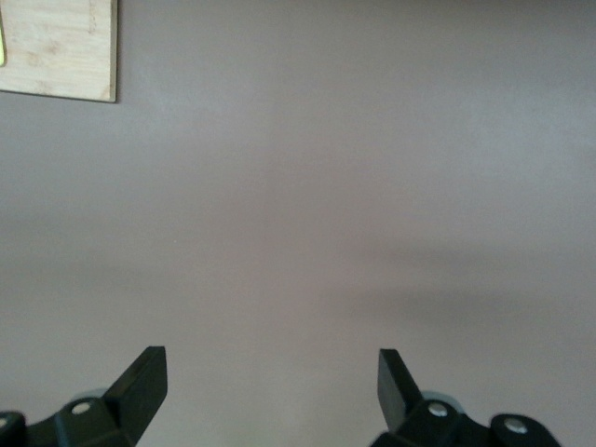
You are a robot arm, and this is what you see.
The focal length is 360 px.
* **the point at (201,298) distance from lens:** 58.4 centimeters
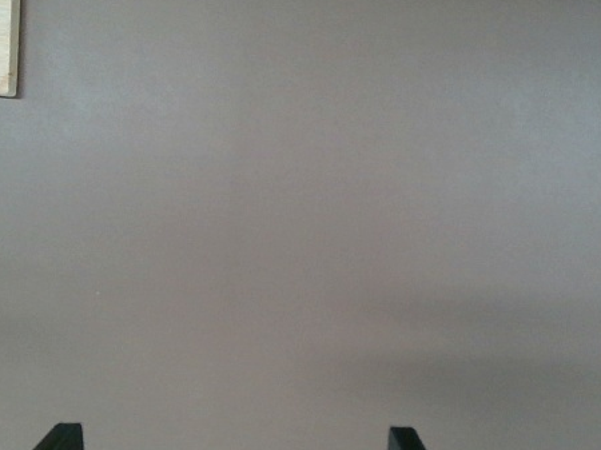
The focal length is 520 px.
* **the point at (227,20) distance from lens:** 53.6 centimeters
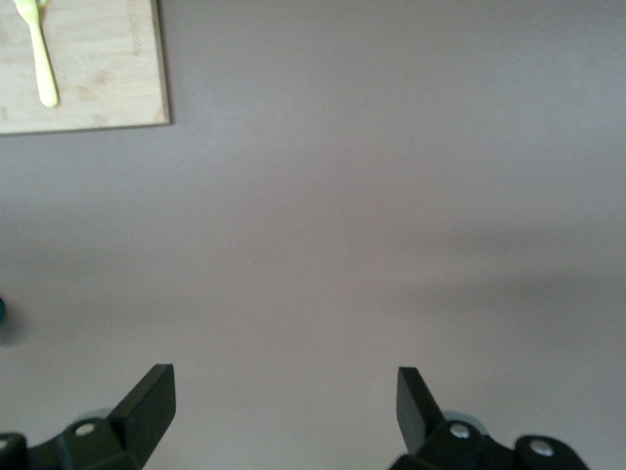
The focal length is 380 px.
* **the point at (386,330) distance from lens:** 55.4 centimeters
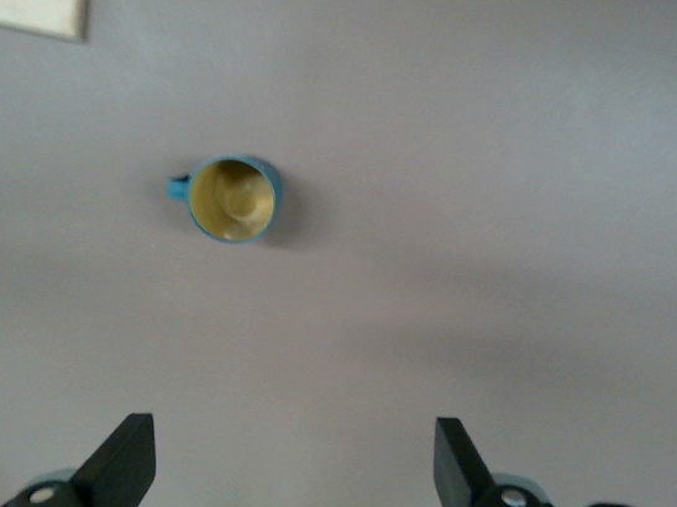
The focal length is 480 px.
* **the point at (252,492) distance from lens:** 61.7 centimeters
